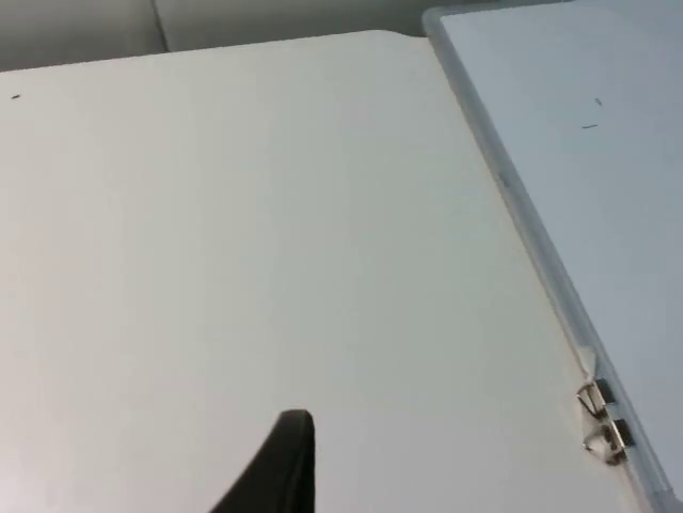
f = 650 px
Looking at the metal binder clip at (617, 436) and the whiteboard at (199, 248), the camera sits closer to the metal binder clip.
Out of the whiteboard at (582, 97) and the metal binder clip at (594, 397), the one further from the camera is the whiteboard.
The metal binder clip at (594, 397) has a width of 0.023 metres.
